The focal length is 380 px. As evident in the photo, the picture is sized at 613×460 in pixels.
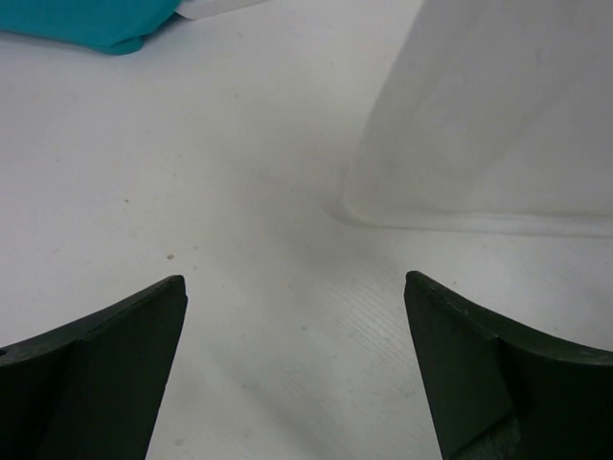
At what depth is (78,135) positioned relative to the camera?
36.7 centimetres

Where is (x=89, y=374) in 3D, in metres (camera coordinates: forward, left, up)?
(0.084, 0.049, -0.032)

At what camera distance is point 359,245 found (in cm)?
32.8

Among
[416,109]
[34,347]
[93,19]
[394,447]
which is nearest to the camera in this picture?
[34,347]

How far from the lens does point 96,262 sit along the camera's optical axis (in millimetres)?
324

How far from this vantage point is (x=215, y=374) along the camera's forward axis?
293 mm

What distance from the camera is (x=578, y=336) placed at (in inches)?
11.84

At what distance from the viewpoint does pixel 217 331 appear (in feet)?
0.998

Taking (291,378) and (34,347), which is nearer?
(34,347)

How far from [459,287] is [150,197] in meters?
0.282

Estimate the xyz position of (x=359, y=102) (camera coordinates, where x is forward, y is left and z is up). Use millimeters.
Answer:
(378, -51, 131)

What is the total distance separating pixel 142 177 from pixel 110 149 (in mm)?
46

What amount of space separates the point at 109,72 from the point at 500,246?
16.59 inches

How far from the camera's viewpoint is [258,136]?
1.199 ft

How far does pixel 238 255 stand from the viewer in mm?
325

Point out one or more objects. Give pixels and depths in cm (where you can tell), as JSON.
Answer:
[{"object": "white garment", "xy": [498, 115]}, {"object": "t-shirt", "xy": [86, 24], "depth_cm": 38.0}]

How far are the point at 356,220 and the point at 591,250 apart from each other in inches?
8.07

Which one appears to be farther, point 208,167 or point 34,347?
point 208,167
